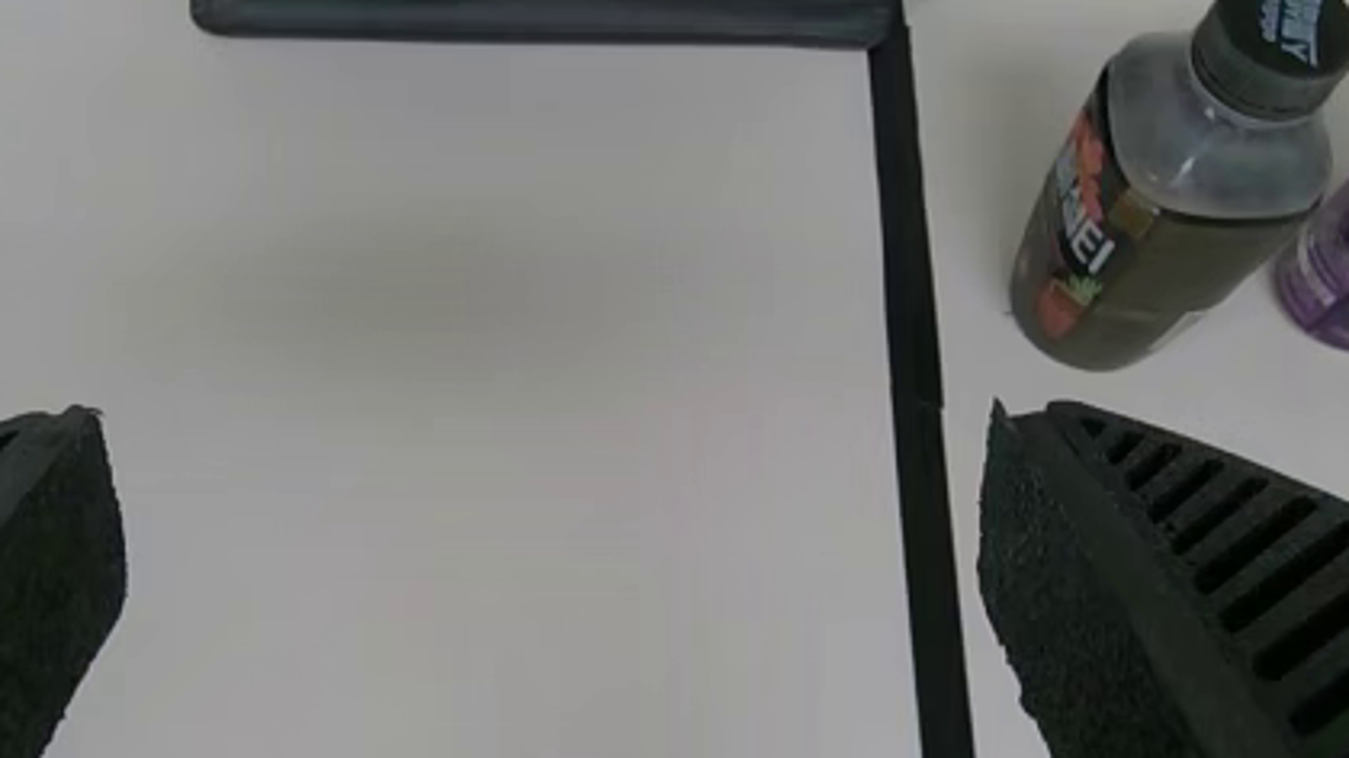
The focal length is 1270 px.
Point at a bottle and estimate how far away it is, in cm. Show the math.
Pixel: (1193, 168)
Endpoints: (1098, 82), (1271, 255)
Size in the image = √((1271 - 1098)² + (255 - 82)²) = 245 px
Actual size ≈ 7.6 cm
Distance = focal length × actual size / size in the image = 1270 × 7.6 / 245 = 39.4 cm
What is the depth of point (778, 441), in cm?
46.8
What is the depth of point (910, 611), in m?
0.44
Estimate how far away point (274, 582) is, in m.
0.44
